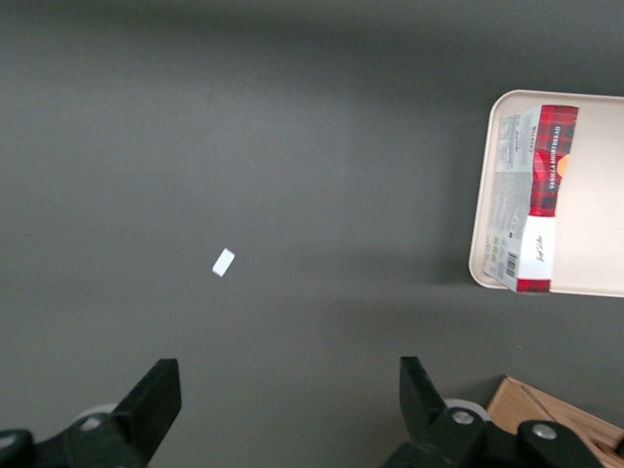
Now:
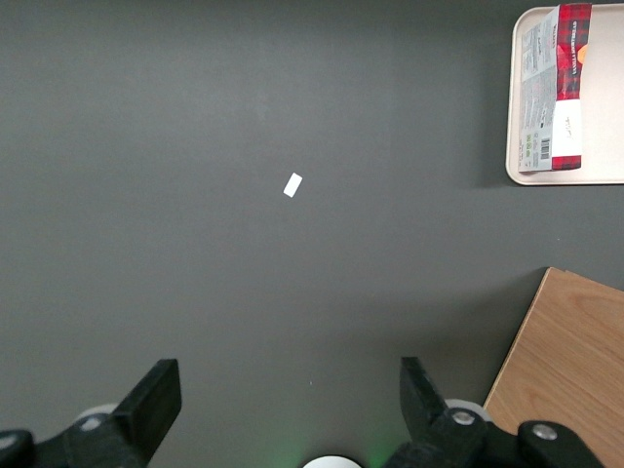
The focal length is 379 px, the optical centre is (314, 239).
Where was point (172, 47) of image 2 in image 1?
[87, 89]
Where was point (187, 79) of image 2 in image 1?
[104, 129]
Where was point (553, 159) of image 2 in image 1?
[518, 280]
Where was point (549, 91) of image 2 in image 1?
[522, 198]
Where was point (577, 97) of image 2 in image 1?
[552, 214]
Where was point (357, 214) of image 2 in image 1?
[296, 301]
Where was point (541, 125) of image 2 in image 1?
[510, 234]
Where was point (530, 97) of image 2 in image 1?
[503, 193]
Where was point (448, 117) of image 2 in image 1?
[408, 202]
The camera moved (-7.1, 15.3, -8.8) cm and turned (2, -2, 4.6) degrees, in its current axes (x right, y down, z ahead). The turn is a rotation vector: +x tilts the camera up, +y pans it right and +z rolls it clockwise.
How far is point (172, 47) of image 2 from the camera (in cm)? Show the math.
Match in image 1: (87, 89)
Lens distortion: small
Corrected for the turn = (87, 89) rotated by (-2, 2, -4.6) degrees = (97, 124)
Shift in y = 124 - 47 = 77 px
Pixels from centre = 124 - 239 = -115 px
Depth = (focal length · move down - pixels from centre · move ahead) / shift = (379 · 15.3 - (-115) · (-8.8)) / 77 = (5798.7 - 1012) / 77 = 4786.7 / 77 = 62.2 cm
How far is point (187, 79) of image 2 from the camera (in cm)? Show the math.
Match in image 1: (104, 129)
Lens distortion: small
Corrected for the turn = (104, 129) rotated by (-2, 2, -4.6) degrees = (115, 161)
Shift in y = 161 - 79 = 82 px
Pixels from centre = 161 - 239 = -78 px
Depth = (focal length · move down - pixels from centre · move ahead) / shift = (379 · 15.3 - (-78) · (-8.8)) / 82 = (5798.7 - 686.4) / 82 = 5112.3 / 82 = 62.3 cm
